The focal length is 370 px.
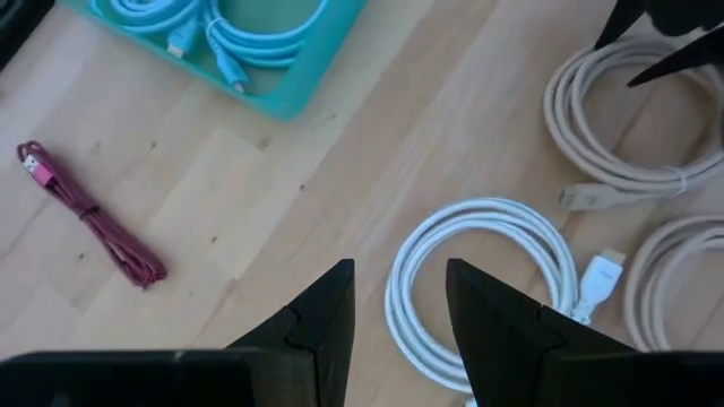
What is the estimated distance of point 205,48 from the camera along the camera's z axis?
1.040ft

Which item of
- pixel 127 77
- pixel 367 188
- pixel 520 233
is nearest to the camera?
pixel 520 233

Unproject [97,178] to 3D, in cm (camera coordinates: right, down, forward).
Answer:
(-23.3, -2.6, 31.7)

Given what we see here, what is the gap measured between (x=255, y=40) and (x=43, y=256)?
10.18 inches

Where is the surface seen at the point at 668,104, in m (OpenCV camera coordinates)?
(0.240, -0.081, 0.286)

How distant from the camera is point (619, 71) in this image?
292mm

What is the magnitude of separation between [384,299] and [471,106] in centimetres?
17.0

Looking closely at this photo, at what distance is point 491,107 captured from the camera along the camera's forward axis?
11.72 inches

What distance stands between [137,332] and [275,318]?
29.5 centimetres

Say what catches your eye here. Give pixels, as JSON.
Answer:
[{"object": "coiled white cable", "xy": [487, 266]}]

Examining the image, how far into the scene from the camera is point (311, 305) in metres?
0.07

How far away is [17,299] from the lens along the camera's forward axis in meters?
0.31

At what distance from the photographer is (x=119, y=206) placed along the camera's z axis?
312mm

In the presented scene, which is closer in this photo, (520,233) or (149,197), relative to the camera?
(520,233)

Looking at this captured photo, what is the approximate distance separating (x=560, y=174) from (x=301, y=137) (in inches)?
8.29

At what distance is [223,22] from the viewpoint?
0.29m

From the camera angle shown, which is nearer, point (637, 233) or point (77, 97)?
point (637, 233)

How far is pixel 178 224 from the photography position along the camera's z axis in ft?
1.00
